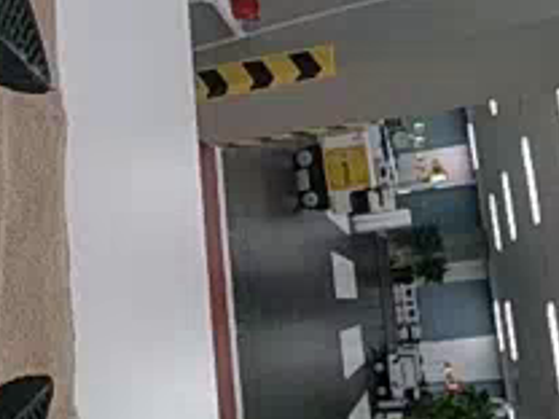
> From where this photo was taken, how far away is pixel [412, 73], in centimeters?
239 cm
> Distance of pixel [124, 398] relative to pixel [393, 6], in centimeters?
203 cm
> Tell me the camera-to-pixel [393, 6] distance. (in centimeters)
218 cm
